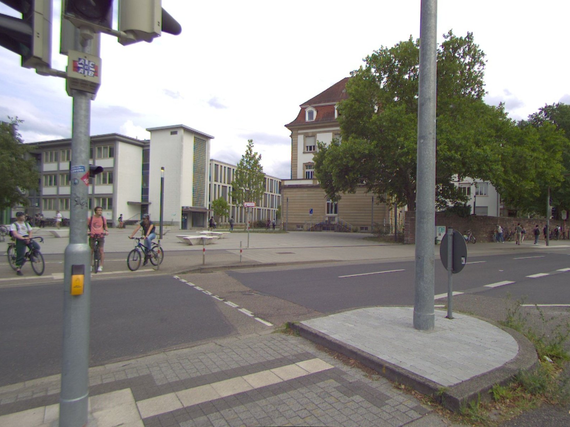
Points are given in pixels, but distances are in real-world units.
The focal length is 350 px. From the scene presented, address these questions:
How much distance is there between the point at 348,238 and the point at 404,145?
274 inches

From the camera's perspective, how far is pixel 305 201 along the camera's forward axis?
47.4 metres

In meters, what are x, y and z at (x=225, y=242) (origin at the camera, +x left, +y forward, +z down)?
(3.17, 18.91, 1.48)

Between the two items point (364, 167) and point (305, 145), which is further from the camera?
point (305, 145)

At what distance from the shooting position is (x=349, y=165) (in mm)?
26753

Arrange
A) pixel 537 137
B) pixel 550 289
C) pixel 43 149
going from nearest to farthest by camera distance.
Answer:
pixel 550 289 → pixel 537 137 → pixel 43 149

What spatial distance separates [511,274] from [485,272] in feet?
2.31

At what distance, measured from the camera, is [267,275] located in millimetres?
9782

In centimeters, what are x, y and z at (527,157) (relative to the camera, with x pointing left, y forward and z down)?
(-1600, 2272, -357)

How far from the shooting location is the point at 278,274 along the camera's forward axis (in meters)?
9.89

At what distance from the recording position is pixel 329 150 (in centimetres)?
2621

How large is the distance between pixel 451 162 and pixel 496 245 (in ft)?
20.3

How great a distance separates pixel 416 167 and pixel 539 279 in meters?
7.31

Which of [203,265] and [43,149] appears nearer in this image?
[203,265]

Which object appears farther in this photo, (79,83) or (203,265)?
(203,265)

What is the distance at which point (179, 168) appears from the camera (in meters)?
45.4

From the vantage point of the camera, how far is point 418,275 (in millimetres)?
4332

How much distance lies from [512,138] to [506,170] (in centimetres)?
318

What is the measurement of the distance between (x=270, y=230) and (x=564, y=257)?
20126mm

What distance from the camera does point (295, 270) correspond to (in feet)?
35.4

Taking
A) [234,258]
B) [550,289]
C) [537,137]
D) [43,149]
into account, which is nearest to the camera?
[550,289]

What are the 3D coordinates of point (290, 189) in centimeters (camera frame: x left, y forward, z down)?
(-82, 4830, -312)

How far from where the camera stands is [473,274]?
9.96 metres
